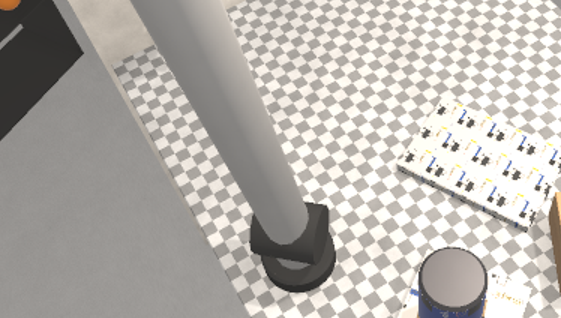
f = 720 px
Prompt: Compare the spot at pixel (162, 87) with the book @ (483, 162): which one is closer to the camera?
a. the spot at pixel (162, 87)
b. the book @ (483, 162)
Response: b

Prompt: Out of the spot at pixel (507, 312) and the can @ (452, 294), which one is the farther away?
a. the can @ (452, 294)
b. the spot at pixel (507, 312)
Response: b

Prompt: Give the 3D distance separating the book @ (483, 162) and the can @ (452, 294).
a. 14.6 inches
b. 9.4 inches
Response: a

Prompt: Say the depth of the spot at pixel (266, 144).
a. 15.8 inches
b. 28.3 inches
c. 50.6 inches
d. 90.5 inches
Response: b

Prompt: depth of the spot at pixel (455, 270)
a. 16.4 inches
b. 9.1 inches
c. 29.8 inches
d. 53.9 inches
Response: c

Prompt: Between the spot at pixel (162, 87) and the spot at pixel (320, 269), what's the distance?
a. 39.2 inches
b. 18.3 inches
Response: b

